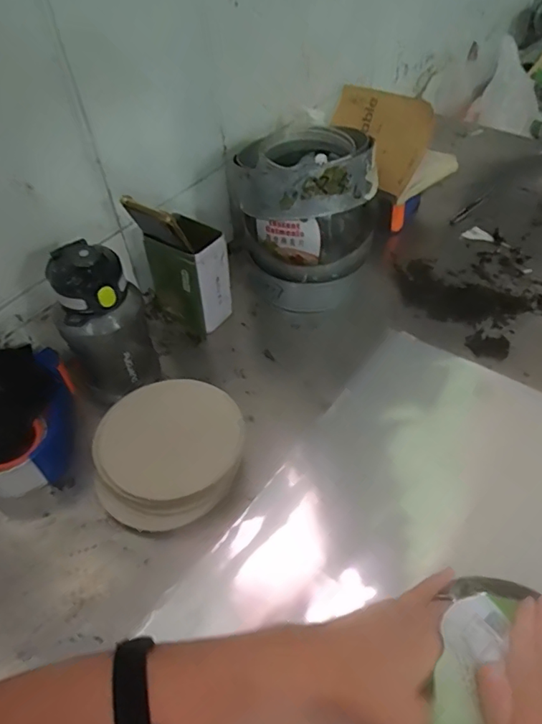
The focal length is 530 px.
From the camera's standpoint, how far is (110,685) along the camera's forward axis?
1.073ft

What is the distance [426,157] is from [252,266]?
302 millimetres

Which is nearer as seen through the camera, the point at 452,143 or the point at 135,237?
the point at 135,237

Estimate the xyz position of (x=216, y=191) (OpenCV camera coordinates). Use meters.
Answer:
(-0.080, -0.250, 0.784)

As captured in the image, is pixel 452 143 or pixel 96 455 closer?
pixel 96 455

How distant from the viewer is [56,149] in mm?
541

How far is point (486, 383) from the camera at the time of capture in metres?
0.621

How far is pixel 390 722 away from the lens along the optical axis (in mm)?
337

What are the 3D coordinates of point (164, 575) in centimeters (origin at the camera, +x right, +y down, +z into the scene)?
(-10.1, 20.4, 50.1)

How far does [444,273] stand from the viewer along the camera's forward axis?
79.0 cm

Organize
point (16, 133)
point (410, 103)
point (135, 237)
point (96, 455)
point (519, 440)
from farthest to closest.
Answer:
point (410, 103) → point (135, 237) → point (519, 440) → point (96, 455) → point (16, 133)

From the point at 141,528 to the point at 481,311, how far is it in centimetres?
52.0

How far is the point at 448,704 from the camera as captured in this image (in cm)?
33.4

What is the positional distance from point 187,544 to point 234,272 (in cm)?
40.5

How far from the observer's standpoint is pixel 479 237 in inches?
32.95

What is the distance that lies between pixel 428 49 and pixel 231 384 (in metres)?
0.893

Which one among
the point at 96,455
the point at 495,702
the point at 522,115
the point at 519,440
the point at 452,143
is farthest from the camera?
the point at 522,115

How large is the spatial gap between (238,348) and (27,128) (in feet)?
1.106

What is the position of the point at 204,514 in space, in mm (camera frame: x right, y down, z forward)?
(-68, 156, 539)

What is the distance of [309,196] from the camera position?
0.635 m

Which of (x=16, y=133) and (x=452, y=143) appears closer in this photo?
(x=16, y=133)

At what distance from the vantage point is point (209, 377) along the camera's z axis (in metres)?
0.653

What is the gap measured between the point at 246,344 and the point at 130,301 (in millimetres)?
176
